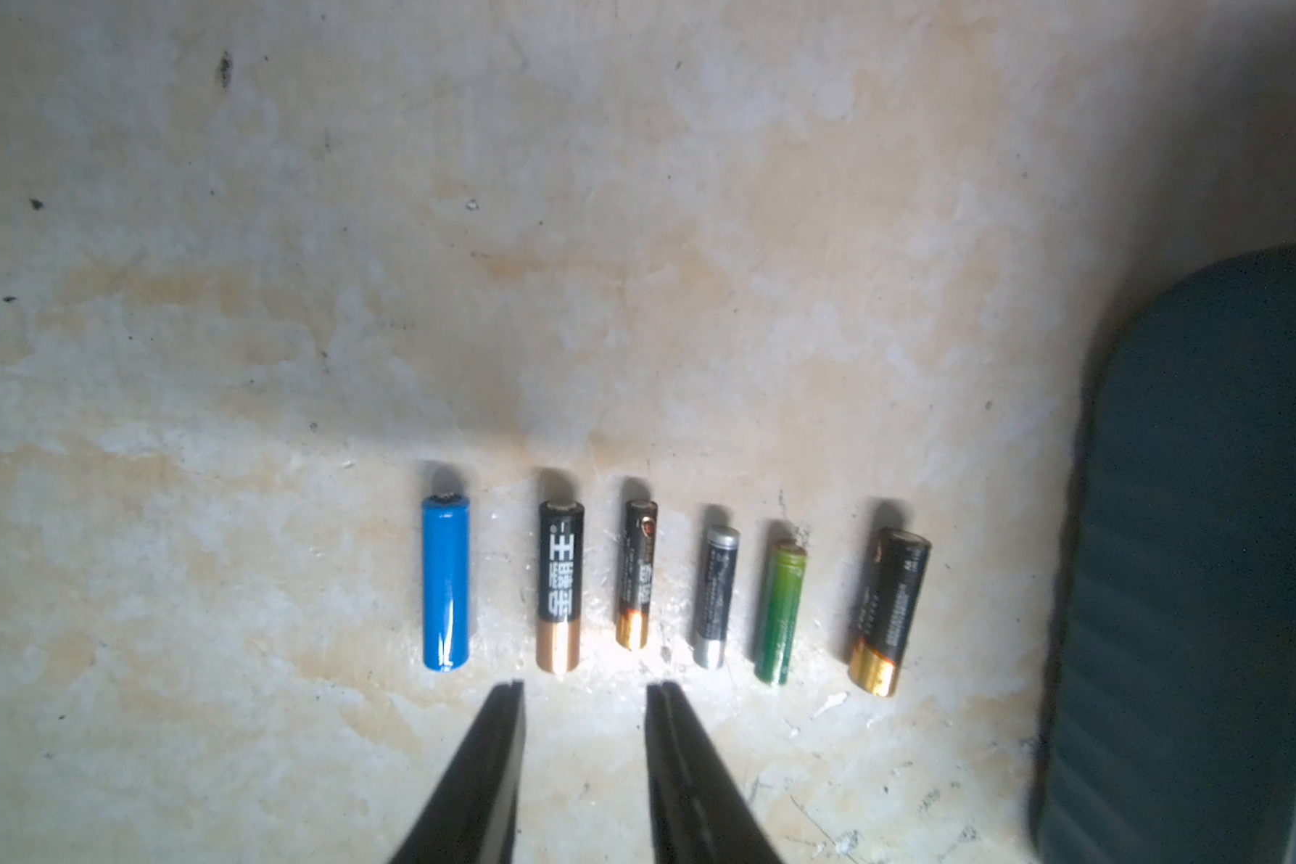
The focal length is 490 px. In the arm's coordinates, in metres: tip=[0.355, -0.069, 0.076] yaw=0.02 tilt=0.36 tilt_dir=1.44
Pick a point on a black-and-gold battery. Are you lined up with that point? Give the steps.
Black-and-gold battery: pixel (559, 517)
Going straight down, the gripper lands at: (588, 573)
Error right in the picture ≈ -0.009 m
Error up in the picture ≈ 0.021 m
Picture right, in the arm's axes = (cos(yaw), sin(yaw)) = (cos(0.02), sin(0.02)) = (1.000, 0.020)
Picture up, in the arm's axes = (-sin(yaw), cos(yaw)) = (-0.020, 1.000)
Move = error right × picture right + error up × picture up = -0.009 × (1.000, 0.020) + 0.021 × (-0.020, 1.000) = (-0.009, 0.021) m
New position = tip + move = (0.355, -0.069) + (-0.009, 0.021) = (0.346, -0.048) m
Distance to move = √((-0.009)² + 0.021²) = 0.023 m
Lined up (within 0.02 m)? 0.023 ≥ 0.02, so no
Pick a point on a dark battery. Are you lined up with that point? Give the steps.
Dark battery: pixel (641, 511)
Going straight down, the gripper lands at: (588, 573)
Error right in the picture ≈ 0.015 m
Error up in the picture ≈ 0.022 m
Picture right, in the arm's axes = (cos(yaw), sin(yaw)) = (cos(0.02), sin(0.02)) = (1.000, 0.020)
Picture up, in the arm's axes = (-sin(yaw), cos(yaw)) = (-0.020, 1.000)
Move = error right × picture right + error up × picture up = 0.015 × (1.000, 0.020) + 0.022 × (-0.020, 1.000) = (0.015, 0.022) m
New position = tip + move = (0.355, -0.069) + (0.015, 0.022) = (0.370, -0.047) m
Distance to move = √(0.015² + 0.022²) = 0.027 m
Lined up (within 0.02 m)? 0.027 ≥ 0.02, so no
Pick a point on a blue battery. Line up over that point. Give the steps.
Blue battery: pixel (443, 508)
Going straight down, the gripper lands at: (588, 573)
Error right in the picture ≈ -0.042 m
Error up in the picture ≈ 0.025 m
Picture right, in the arm's axes = (cos(yaw), sin(yaw)) = (cos(0.02), sin(0.02)) = (1.000, 0.020)
Picture up, in the arm's axes = (-sin(yaw), cos(yaw)) = (-0.020, 1.000)
Move = error right × picture right + error up × picture up = -0.042 × (1.000, 0.020) + 0.025 × (-0.020, 1.000) = (-0.043, 0.024) m
New position = tip + move = (0.355, -0.069) + (-0.043, 0.024) = (0.312, -0.045) m
Distance to move = √((-0.043)² + 0.024²) = 0.049 m
Lined up to begin with (within 0.02 m)? 0.049 ≥ 0.02, so no
